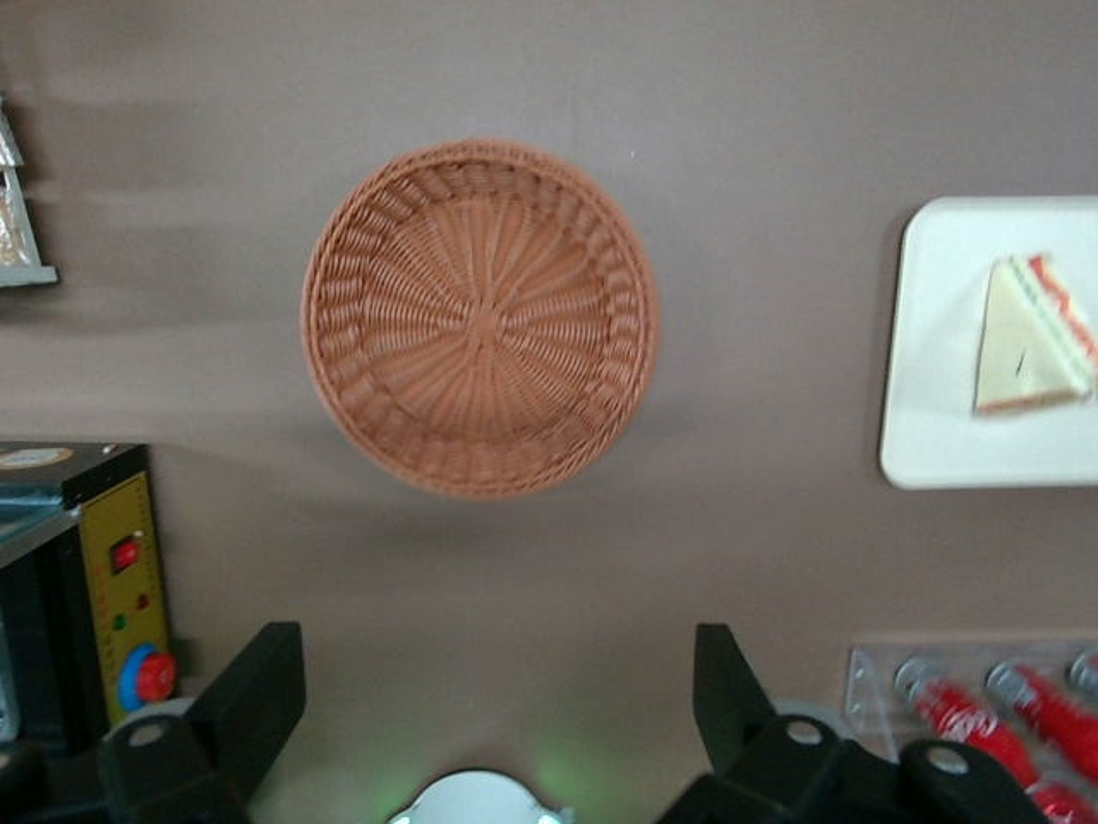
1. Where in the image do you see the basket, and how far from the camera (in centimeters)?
(481, 316), 59.0 centimetres
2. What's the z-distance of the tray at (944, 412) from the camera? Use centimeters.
62.9 centimetres.
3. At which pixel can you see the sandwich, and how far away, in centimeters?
(1028, 335), 61.4 centimetres
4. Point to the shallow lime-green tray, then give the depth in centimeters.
Not visible.
